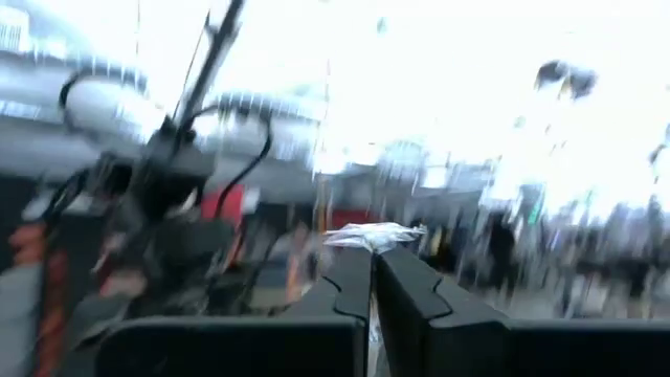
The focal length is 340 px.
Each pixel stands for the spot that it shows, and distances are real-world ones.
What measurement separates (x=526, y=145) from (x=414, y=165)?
1428mm

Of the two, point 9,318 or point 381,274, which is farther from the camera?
point 9,318

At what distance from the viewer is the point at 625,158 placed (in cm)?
357.8

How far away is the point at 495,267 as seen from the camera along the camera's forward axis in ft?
14.329

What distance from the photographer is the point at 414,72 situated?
3674 mm

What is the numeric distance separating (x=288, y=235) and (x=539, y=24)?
12.249ft

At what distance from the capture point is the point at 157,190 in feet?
1.030

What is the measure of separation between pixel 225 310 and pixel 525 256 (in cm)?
466.6

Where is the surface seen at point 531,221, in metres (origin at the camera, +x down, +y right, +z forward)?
(0.379, 2.428, 4.181)

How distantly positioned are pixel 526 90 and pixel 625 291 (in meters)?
2.445

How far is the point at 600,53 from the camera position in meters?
3.379

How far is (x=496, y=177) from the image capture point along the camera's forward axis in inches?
173.85

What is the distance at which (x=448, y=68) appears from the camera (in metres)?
3.621

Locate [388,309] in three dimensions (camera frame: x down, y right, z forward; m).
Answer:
(0.029, 0.013, 0.082)

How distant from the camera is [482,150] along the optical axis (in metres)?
4.431

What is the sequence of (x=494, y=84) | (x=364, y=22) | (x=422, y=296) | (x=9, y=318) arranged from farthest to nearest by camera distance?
1. (x=494, y=84)
2. (x=364, y=22)
3. (x=9, y=318)
4. (x=422, y=296)

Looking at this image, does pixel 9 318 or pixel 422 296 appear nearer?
pixel 422 296
